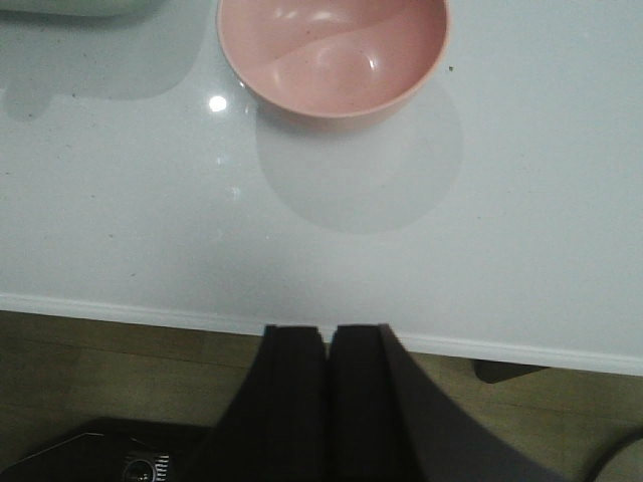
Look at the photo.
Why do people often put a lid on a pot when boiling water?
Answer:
A lid keeps heat in so the water boils faster.
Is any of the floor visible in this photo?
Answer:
Yes, some is.
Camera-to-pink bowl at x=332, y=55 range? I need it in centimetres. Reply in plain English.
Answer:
33.4 cm from the camera.
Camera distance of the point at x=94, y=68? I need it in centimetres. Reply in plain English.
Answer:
34.5 cm from the camera.
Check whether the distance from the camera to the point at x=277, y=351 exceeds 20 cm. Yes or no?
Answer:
no
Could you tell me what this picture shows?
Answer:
A pink bowl sits on a shiny white tabletop, with part of a pale green object at the upper left and dark gripper fingers at the bottom.
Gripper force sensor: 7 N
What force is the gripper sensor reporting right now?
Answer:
The gripper force sensor reads 7 N.
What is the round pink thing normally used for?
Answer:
It is a bowl, normally used for holding food.
